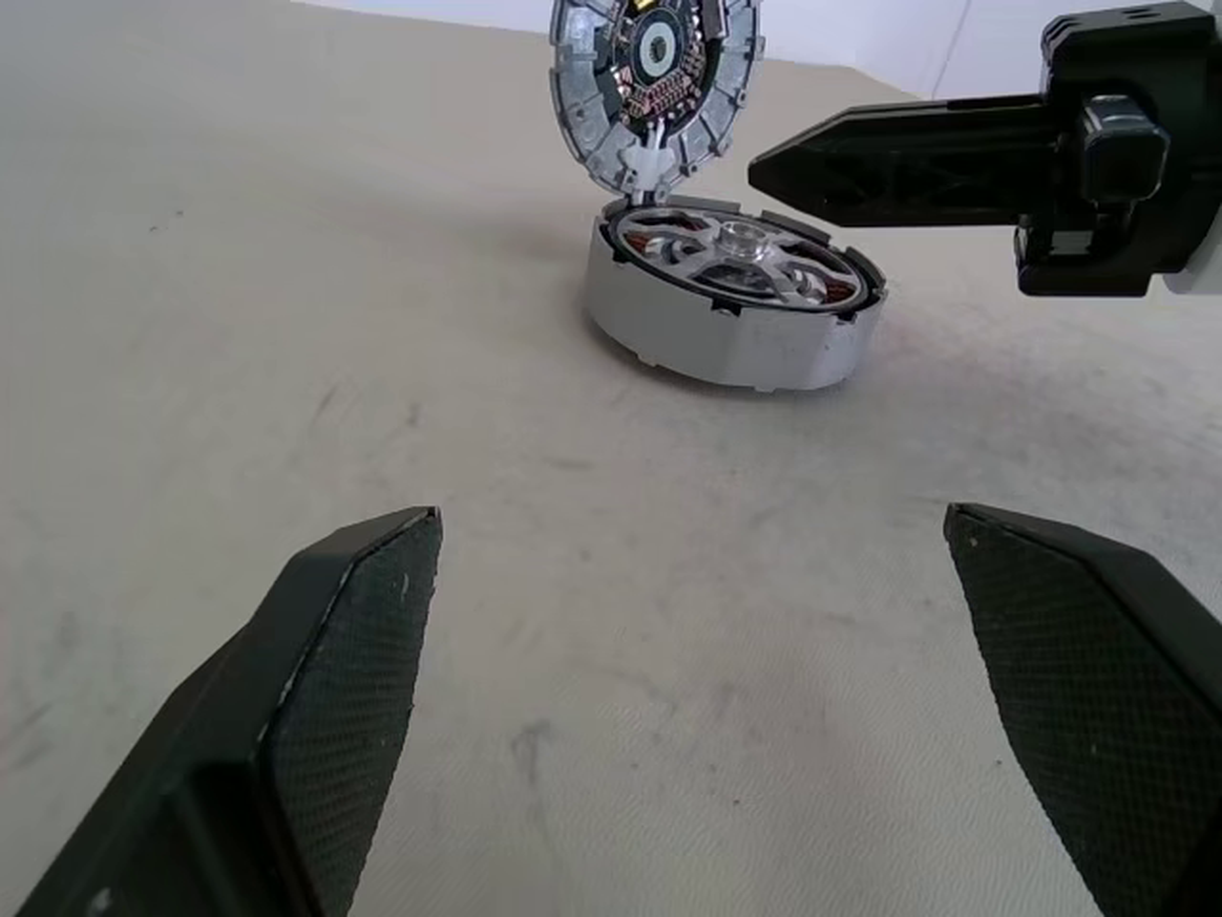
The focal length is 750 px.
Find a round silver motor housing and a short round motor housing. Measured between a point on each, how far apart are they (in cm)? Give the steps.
Round silver motor housing: pixel (715, 339), depth: about 21.3 cm
Short round motor housing: pixel (722, 297), depth: about 20.9 cm
Difference in the image plane: about 1.1 cm
Depth difference = 21.3 - 20.9 = 0.4 cm
Straight-line distance = sqrt(difference in the image plane^2 + depth difference^2) = sqrt(1.1^2 + 0.4^2) = 1.2 cm
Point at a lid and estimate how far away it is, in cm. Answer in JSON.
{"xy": [652, 75], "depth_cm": 23.9}
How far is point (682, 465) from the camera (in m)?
0.19
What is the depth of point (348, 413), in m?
0.18
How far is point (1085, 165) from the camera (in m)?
0.16
